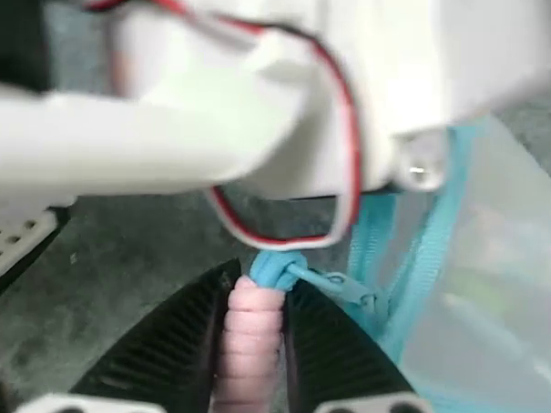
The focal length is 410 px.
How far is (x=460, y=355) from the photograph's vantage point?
24.2 cm

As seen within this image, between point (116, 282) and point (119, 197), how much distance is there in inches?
1.81

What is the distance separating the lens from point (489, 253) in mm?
261

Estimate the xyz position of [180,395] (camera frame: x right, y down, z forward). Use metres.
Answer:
(-0.019, 0.038, 0.082)

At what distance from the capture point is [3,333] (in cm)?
21.2

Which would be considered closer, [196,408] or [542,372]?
[196,408]

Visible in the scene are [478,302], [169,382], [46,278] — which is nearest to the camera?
[169,382]

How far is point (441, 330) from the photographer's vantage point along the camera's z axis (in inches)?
9.49

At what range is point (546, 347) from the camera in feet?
0.864

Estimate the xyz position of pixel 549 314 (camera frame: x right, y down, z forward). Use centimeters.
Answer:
(17.9, 7.1, 26.7)

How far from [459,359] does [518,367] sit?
4.5 centimetres

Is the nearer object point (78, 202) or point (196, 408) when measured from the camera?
point (196, 408)

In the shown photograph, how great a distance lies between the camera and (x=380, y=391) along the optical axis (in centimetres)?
8.1

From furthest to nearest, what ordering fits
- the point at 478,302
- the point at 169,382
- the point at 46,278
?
the point at 478,302 > the point at 46,278 > the point at 169,382

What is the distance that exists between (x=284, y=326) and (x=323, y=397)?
0.116 feet

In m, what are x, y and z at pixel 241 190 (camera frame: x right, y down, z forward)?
(-0.020, -0.009, 0.238)

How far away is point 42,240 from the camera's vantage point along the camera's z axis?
0.699 feet

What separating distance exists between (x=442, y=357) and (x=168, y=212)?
0.586 ft

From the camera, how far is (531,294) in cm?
26.5

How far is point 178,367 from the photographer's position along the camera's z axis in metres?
0.089

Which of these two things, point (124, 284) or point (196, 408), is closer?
point (196, 408)

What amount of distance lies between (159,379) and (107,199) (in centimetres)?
16.1

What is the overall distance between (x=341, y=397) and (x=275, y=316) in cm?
3.7
